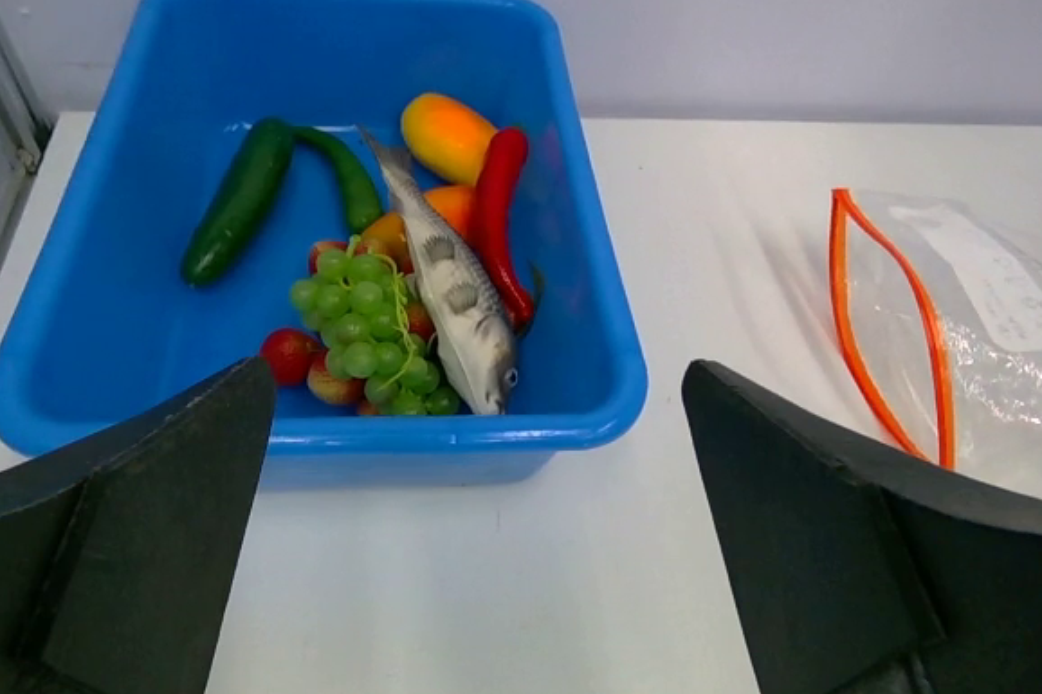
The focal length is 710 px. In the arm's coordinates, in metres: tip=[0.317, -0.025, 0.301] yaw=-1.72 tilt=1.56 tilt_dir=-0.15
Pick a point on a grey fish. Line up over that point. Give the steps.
Grey fish: pixel (460, 298)
Where the gripper would land: (426, 677)
Error right in the image ≈ 0.004 m
Error up in the image ≈ 0.174 m
Image right, in the arm's axes = (cos(yaw), sin(yaw)) = (cos(-1.72), sin(-1.72)) = (-0.149, -0.989)
Image up, in the arm's axes = (-sin(yaw), cos(yaw)) = (0.989, -0.149)
Move = error right × image right + error up × image up = 0.004 × (-0.149, -0.989) + 0.174 × (0.989, -0.149) = (0.171, -0.030) m
New position = tip + move = (0.317, -0.025) + (0.171, -0.030) = (0.488, -0.055) m
Distance to move = √(0.171² + (-0.030)²) = 0.174 m
Lined up before moving (within 0.02 m)? 0.174 ≥ 0.02, so no
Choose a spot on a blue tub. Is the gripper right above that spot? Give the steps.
Blue tub: pixel (107, 334)
Where the gripper would land: (426, 677)
Error right in the image ≈ -0.192 m
Error up in the image ≈ 0.151 m
Image right, in the arm's axes = (cos(yaw), sin(yaw)) = (cos(-1.72), sin(-1.72)) = (-0.149, -0.989)
Image up, in the arm's axes = (-sin(yaw), cos(yaw)) = (0.989, -0.149)
Move = error right × image right + error up × image up = -0.192 × (-0.149, -0.989) + 0.151 × (0.989, -0.149) = (0.178, 0.167) m
New position = tip + move = (0.317, -0.025) + (0.178, 0.167) = (0.495, 0.142) m
Distance to move = √(0.178² + 0.167²) = 0.244 m
Lined up (within 0.02 m)? 0.244 ≥ 0.02, so no
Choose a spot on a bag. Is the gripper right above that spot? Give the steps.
Bag: pixel (949, 301)
Where the gripper would land: (426, 677)
Error right in the image ≈ 0.323 m
Error up in the image ≈ 0.207 m
Image right, in the arm's axes = (cos(yaw), sin(yaw)) = (cos(-1.72), sin(-1.72)) = (-0.149, -0.989)
Image up, in the arm's axes = (-sin(yaw), cos(yaw)) = (0.989, -0.149)
Move = error right × image right + error up × image up = 0.323 × (-0.149, -0.989) + 0.207 × (0.989, -0.149) = (0.157, -0.350) m
New position = tip + move = (0.317, -0.025) + (0.157, -0.350) = (0.474, -0.375) m
Distance to move = √(0.157² + (-0.350)²) = 0.384 m
Lined up (within 0.02 m)? 0.384 ≥ 0.02, so no
